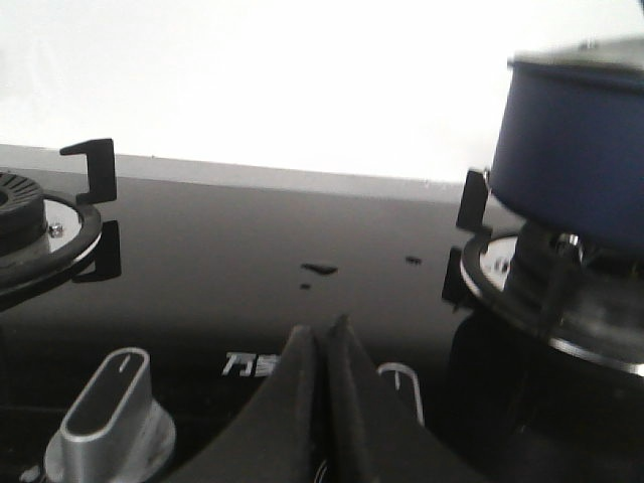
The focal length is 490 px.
[INFO] the hob knobs at <112, 403> depth value: 161 mm
[INFO] the spot at <320, 370> depth value: 101 mm
[INFO] the spot at <534, 216> depth value: 281 mm
